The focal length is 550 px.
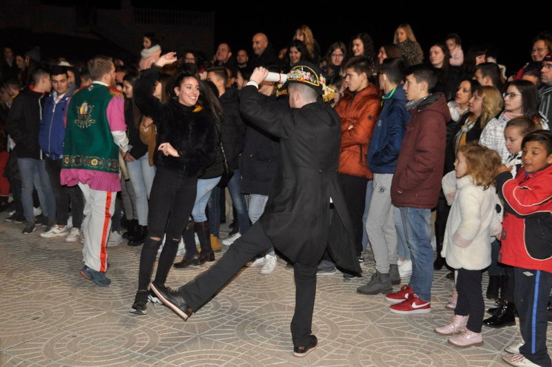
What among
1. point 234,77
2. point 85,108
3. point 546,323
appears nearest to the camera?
point 546,323

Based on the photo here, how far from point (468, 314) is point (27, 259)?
4.72m

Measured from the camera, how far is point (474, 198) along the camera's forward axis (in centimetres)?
422

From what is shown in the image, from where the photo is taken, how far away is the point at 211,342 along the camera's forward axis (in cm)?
422

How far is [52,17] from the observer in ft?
87.8

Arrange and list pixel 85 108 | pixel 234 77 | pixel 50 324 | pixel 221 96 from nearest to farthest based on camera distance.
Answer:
pixel 50 324 < pixel 85 108 < pixel 221 96 < pixel 234 77

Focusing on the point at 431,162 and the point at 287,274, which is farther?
the point at 287,274

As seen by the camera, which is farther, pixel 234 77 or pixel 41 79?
pixel 234 77

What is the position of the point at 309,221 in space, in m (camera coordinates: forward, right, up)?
(3.93, 0.24, -0.27)

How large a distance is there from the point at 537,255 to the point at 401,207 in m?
1.35

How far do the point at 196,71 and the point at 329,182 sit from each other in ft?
7.17

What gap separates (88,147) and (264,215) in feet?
7.44

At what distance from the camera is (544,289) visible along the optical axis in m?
3.82

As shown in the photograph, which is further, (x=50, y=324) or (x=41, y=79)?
(x=41, y=79)

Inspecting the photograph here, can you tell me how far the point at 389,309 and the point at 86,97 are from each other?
349 centimetres

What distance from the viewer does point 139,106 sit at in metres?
4.48

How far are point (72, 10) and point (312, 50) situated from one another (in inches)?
877

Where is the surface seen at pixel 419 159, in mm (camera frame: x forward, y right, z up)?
(4695, 1219, 205)

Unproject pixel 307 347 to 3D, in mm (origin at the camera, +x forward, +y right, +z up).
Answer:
(4047, 229, -1194)

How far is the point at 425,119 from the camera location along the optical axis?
470 centimetres

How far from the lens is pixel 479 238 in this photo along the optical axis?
4.29 meters

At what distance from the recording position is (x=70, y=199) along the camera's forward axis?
7.43 meters

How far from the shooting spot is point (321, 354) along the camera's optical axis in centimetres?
406
